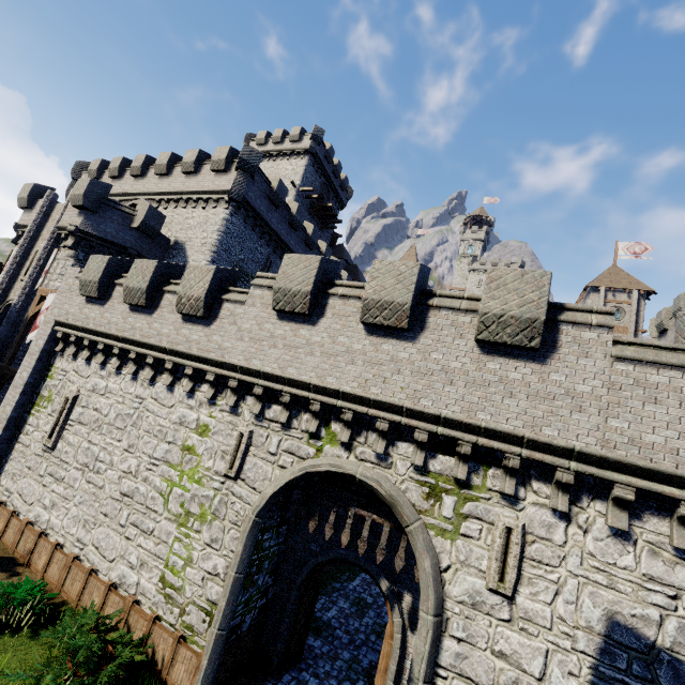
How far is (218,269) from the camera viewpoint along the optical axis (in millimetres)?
11938

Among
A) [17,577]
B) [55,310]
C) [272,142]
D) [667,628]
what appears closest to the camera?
[667,628]

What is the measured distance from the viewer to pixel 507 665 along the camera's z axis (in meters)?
6.76

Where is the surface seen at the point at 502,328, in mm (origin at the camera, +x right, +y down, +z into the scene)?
(3677, -332, 7871)

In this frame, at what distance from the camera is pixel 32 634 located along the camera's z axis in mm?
9273

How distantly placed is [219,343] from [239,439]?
3216 millimetres

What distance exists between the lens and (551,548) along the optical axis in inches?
278

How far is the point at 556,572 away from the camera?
6.93m

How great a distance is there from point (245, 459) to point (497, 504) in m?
6.85

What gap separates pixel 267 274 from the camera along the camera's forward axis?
454 inches

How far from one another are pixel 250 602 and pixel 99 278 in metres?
13.2

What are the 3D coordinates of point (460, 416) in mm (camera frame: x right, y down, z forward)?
(2748, 1728, 7957)

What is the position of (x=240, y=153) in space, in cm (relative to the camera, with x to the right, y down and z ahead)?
(-692, -1280, 2320)

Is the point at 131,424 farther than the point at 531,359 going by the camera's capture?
Yes

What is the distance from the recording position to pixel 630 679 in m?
6.14

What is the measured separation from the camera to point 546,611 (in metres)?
6.80

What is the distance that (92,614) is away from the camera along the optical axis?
891 centimetres

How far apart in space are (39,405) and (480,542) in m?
17.6

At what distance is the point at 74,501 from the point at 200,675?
7.53 meters

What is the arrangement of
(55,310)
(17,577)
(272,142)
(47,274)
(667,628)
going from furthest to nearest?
1. (272,142)
2. (47,274)
3. (55,310)
4. (17,577)
5. (667,628)

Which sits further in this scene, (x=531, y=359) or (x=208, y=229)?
(x=208, y=229)

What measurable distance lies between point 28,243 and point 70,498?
782 inches

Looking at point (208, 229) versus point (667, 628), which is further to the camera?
point (208, 229)
